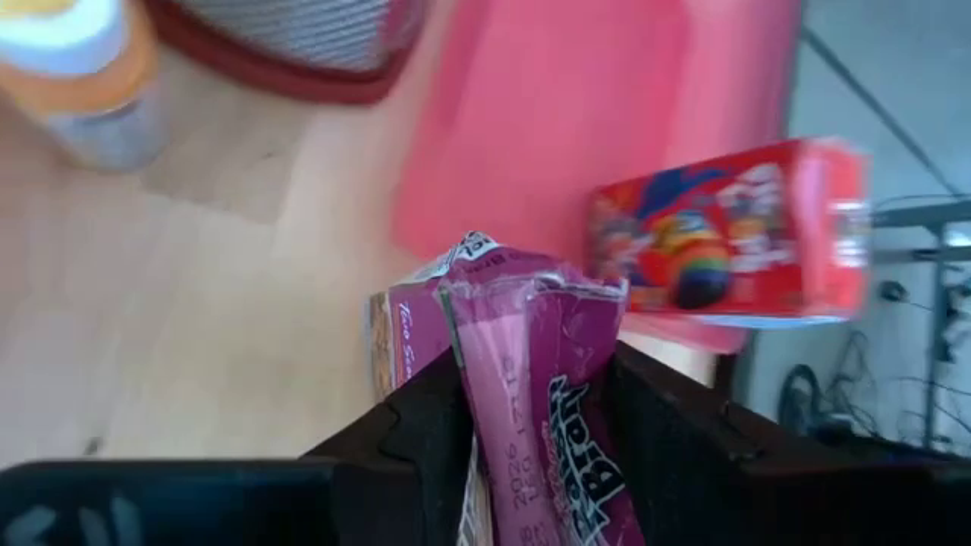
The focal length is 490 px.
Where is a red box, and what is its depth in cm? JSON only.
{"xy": [729, 228], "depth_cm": 22.1}
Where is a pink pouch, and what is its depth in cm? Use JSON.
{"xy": [530, 410], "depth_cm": 8.0}
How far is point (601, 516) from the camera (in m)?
0.083
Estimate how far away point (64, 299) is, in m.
0.166
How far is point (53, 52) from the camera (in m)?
0.099
